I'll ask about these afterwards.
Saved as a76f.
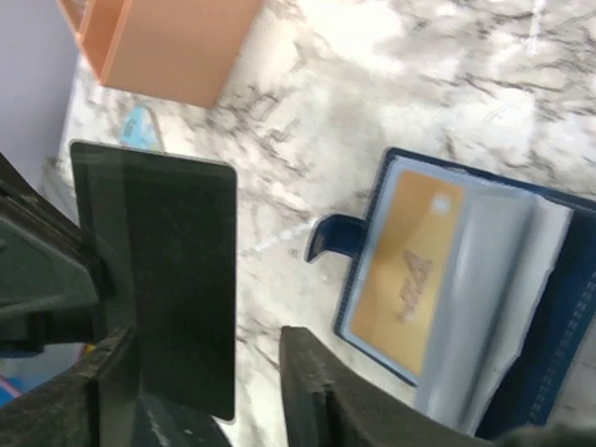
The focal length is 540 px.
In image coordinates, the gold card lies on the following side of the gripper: right.
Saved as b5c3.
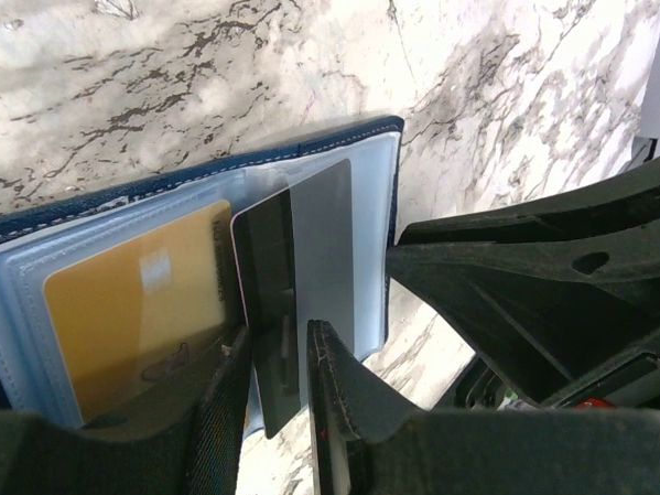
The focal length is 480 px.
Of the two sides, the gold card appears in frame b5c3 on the left.
